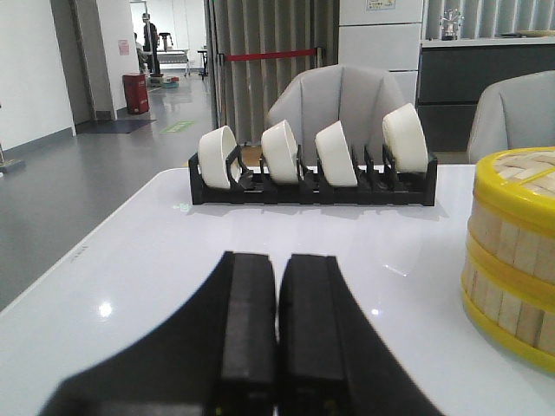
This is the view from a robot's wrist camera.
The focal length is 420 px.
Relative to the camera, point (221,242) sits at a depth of 0.592 metres.
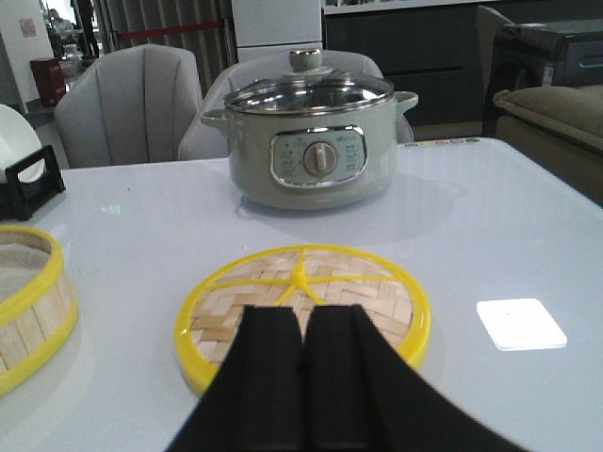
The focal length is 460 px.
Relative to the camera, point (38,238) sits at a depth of 0.480 metres.
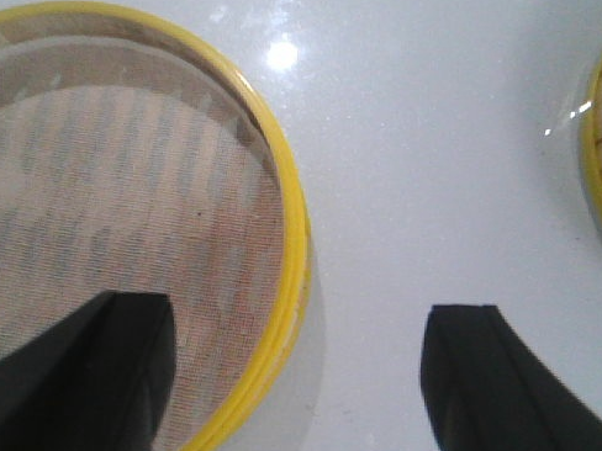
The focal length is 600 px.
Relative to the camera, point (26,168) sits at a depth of 0.300 metres.
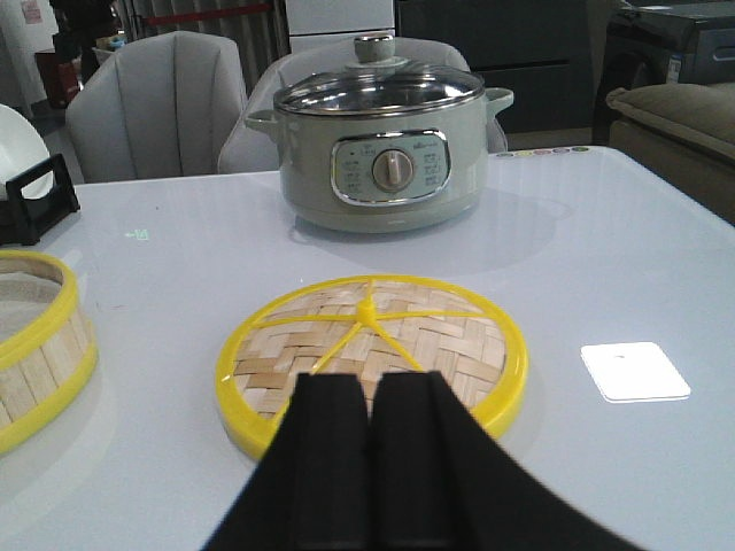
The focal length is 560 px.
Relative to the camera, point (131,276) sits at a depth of 0.588 metres.
